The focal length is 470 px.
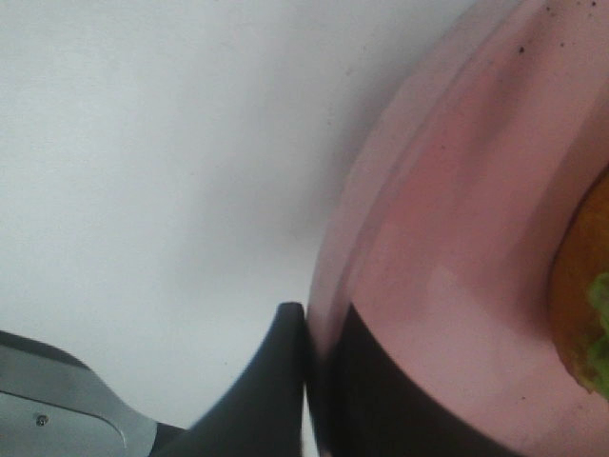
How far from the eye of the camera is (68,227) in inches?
7.74

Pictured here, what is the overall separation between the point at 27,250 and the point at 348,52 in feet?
0.507

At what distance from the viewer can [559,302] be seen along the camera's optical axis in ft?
0.484

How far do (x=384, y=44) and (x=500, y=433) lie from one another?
151 millimetres

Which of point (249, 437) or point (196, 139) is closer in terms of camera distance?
point (249, 437)

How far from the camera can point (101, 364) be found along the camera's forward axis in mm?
217

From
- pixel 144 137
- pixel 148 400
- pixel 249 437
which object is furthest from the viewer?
pixel 148 400

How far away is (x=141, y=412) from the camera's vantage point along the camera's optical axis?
228 mm

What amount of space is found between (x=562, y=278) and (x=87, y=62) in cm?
18.0

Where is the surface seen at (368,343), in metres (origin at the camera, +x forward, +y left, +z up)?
(0.095, -0.013, -0.026)

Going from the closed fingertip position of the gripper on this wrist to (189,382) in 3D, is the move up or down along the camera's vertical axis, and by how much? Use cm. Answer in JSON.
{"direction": "down", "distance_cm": 4.2}

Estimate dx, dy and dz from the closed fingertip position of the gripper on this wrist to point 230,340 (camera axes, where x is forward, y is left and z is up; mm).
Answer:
(109, 40, -22)

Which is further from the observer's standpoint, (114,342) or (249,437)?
(114,342)

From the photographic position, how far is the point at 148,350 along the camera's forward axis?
8.63 inches

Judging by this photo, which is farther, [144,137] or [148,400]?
[148,400]

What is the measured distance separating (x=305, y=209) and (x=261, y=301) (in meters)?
0.048

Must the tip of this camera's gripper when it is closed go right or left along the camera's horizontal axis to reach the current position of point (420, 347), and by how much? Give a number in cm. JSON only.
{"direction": "right", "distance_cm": 2.9}

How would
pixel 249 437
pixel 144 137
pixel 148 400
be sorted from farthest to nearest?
pixel 148 400, pixel 144 137, pixel 249 437

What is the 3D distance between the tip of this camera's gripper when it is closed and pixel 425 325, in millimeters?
37

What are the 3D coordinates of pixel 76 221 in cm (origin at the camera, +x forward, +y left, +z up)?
(19.7, 9.3, -0.4)

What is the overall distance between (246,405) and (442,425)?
29 mm

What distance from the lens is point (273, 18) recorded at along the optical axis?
0.187 meters

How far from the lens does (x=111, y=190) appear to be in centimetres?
19.5

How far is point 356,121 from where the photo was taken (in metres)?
0.204

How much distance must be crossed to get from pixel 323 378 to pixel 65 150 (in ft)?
0.476

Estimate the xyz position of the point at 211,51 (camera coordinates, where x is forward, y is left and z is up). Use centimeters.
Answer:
(18.6, 3.6, 6.2)

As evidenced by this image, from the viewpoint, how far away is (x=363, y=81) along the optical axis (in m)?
0.200
